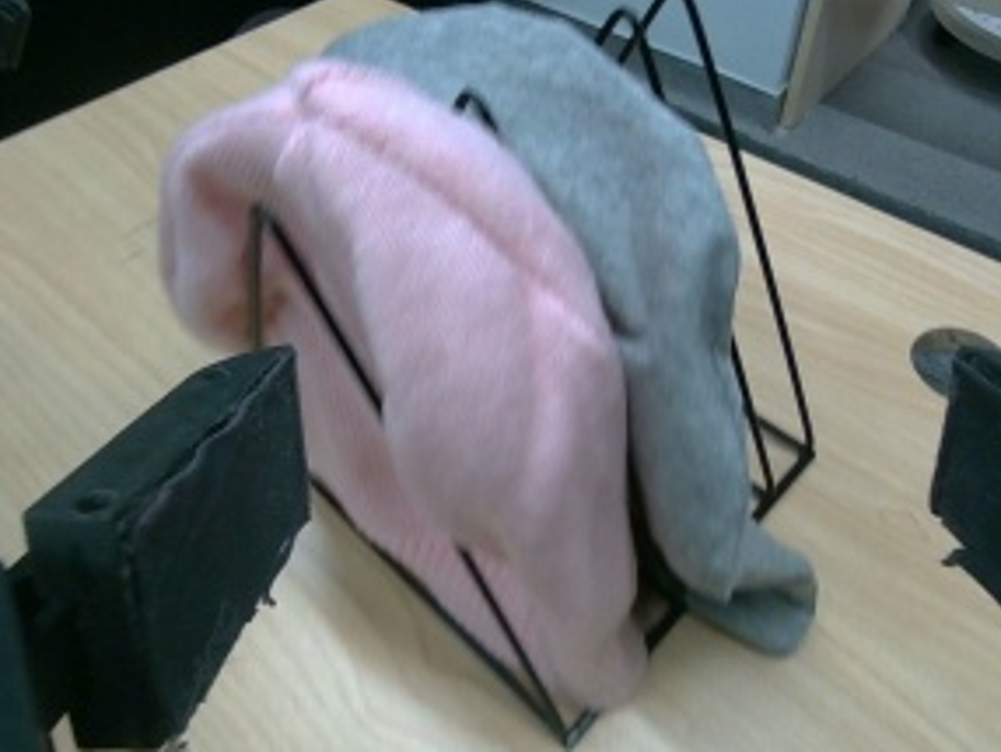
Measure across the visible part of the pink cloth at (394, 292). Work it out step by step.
Real span ≈ 16.1 cm
Opposite edges: (235, 105), (636, 578)
Span in the image = √((636 - 235)² + (578 - 105)²) = 620 px
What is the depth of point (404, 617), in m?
0.285
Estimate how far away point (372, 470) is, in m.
0.249
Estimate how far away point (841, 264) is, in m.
0.413
